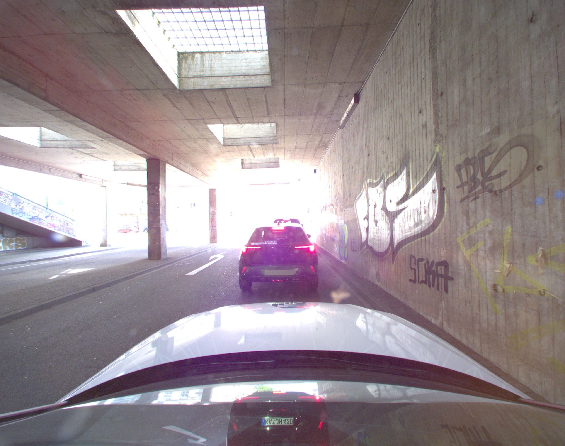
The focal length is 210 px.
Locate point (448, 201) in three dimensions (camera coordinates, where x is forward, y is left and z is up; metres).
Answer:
(2.66, -2.03, 0.26)

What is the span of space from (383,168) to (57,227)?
19.6m

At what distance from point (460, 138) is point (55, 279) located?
9.19 meters

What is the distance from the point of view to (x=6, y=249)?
41.7ft

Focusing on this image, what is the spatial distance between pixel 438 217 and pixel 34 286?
8331 millimetres

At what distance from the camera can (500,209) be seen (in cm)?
202

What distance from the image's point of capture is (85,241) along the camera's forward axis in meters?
15.8

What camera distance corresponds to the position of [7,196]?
1148 centimetres

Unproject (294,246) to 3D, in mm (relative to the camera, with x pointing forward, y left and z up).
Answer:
(4488, -167, -522)

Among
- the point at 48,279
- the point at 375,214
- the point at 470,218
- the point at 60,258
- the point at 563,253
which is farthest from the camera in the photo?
the point at 60,258

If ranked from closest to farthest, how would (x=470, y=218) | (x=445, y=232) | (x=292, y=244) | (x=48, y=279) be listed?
(x=470, y=218)
(x=445, y=232)
(x=292, y=244)
(x=48, y=279)

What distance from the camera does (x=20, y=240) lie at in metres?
13.4

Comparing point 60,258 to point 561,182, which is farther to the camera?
point 60,258

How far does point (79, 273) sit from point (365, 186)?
359 inches

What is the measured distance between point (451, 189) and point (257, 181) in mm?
14880

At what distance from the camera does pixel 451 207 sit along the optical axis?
2600mm

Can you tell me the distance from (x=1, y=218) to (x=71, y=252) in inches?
152

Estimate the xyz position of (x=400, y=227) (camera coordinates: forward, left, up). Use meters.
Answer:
(3.78, -2.04, -0.09)

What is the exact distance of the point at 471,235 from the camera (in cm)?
234

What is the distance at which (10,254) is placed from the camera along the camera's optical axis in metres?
11.7

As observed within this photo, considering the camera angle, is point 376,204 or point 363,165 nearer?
point 376,204

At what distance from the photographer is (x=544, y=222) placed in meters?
1.68
